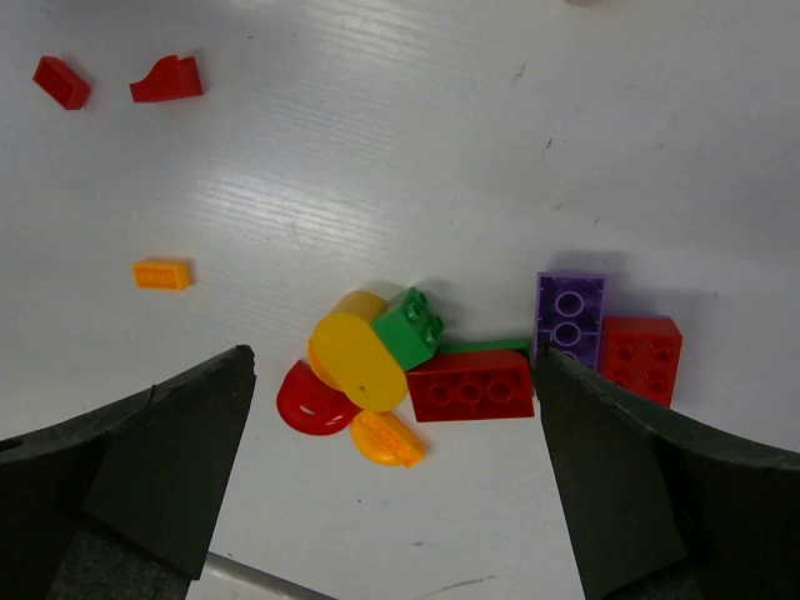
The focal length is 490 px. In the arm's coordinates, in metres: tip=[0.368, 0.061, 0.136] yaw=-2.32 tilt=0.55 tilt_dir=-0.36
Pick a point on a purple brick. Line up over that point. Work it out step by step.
Purple brick: pixel (568, 296)
Spot straight below the gripper: (455, 249)
Offset right in the picture ≈ 0.058 m
Offset up in the picture ≈ -0.014 m
Picture right, in the arm's axes = (cos(yaw), sin(yaw)) = (cos(-2.32), sin(-2.32)) = (-0.681, -0.732)
Picture up, in the arm's axes = (-sin(yaw), cos(yaw)) = (0.732, -0.681)
Move = offset right × picture right + offset up × picture up = 0.058 × (-0.681, -0.732) + (-0.014) × (0.732, -0.681) = (-0.050, -0.033) m
New position = tip + move = (0.368, 0.061) + (-0.050, -0.033) = (0.318, 0.028) m
Distance to move = √((-0.050)² + (-0.033)²) = 0.060 m
Lined up to begin with (within 0.02 m)? 0.060 ≥ 0.02, so no
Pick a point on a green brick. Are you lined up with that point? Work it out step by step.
Green brick: pixel (409, 330)
Spot straight below the gripper: (455, 249)
Offset right in the picture ≈ -0.018 m
Offset up in the picture ≈ -0.035 m
Picture right, in the arm's axes = (cos(yaw), sin(yaw)) = (cos(-2.32), sin(-2.32)) = (-0.681, -0.732)
Picture up, in the arm's axes = (-sin(yaw), cos(yaw)) = (0.732, -0.681)
Move = offset right × picture right + offset up × picture up = -0.018 × (-0.681, -0.732) + (-0.035) × (0.732, -0.681) = (-0.013, 0.037) m
New position = tip + move = (0.368, 0.061) + (-0.013, 0.037) = (0.355, 0.098) m
Distance to move = √((-0.013)² + 0.037²) = 0.039 m
Lined up (within 0.02 m)? 0.039 ≥ 0.02, so no
